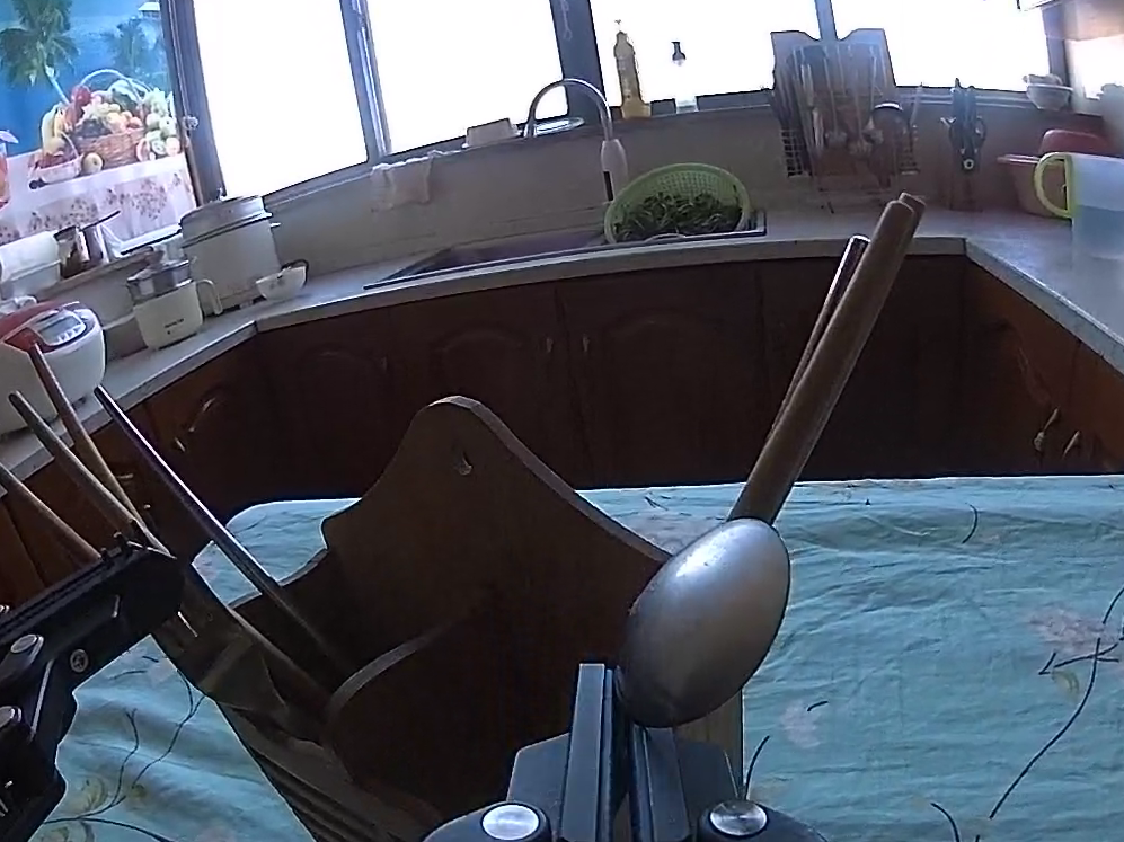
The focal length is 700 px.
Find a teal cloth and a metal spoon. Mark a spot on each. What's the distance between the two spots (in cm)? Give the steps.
Teal cloth: pixel (1087, 634), depth ≈ 28.8 cm
Metal spoon: pixel (705, 618), depth ≈ 10.1 cm
Gap across the image ≈ 23.4 cm
Depth gap = 28.8 - 10.1 = 18.7 cm
Distance = √(gap across the image² + depth gap²) = √(23.4² + 18.7²) = 30.0 cm
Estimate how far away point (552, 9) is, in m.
1.506
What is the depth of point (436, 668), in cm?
16.5
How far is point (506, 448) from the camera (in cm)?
16.6
